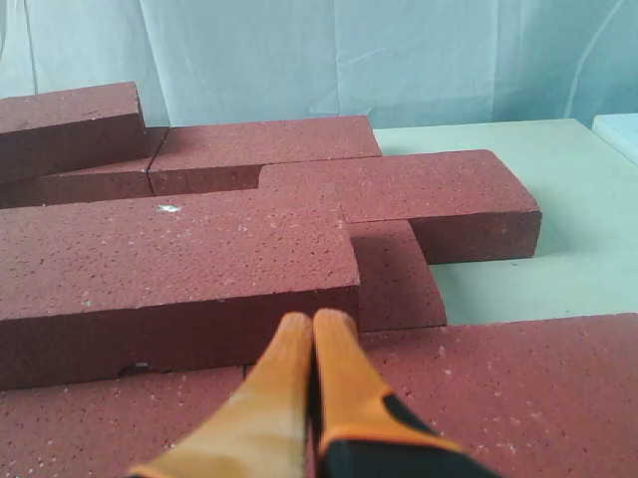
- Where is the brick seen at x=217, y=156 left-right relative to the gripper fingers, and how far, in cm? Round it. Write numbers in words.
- left by ten centimetres
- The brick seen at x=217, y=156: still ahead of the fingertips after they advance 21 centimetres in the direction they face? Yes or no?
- yes
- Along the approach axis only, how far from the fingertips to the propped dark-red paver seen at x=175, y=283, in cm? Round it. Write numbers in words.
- thirteen centimetres
